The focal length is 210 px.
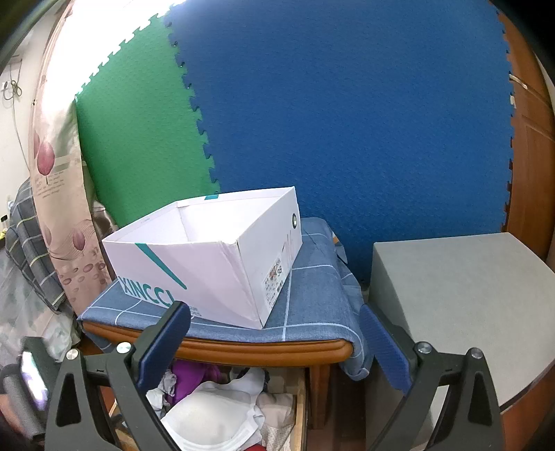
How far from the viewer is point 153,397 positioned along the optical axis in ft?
0.903

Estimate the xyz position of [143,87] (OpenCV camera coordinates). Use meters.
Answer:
(-0.409, -0.477, 0.446)

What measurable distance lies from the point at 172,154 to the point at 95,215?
0.499 m

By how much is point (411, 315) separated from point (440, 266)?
0.497ft

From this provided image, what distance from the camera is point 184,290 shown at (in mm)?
239

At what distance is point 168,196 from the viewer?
0.643 m

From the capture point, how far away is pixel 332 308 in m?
0.242

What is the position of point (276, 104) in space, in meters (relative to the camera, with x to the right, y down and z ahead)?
(0.007, -0.333, 0.449)

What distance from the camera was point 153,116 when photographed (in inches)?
19.96

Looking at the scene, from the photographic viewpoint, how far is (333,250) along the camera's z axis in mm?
404

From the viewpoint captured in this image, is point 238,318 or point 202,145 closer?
point 238,318

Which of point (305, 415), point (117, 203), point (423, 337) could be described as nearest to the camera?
point (423, 337)

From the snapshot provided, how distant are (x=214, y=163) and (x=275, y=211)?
37.4 centimetres

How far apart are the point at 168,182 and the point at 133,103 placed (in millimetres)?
319

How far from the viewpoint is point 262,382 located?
322 millimetres

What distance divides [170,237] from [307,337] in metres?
0.383

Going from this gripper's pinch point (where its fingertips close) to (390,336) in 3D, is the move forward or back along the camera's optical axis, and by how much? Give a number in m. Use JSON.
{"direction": "back", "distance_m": 0.054}

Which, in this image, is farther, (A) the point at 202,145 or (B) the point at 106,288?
(A) the point at 202,145

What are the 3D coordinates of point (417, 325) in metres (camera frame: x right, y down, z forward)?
(0.188, 0.112, 0.217)

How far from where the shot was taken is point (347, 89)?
0.392 meters

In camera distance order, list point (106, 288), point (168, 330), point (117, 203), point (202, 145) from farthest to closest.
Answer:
point (117, 203) > point (202, 145) > point (106, 288) > point (168, 330)

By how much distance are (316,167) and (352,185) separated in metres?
0.102

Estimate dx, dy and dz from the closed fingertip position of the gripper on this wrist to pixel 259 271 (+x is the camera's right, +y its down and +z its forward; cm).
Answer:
(-1.7, -0.3, 10.0)

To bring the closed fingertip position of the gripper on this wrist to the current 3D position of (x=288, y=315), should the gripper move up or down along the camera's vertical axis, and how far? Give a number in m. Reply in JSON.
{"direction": "down", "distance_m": 0.055}

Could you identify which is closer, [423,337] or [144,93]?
[423,337]

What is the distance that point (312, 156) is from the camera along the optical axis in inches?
19.65

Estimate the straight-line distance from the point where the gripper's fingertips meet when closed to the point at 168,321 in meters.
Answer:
0.066
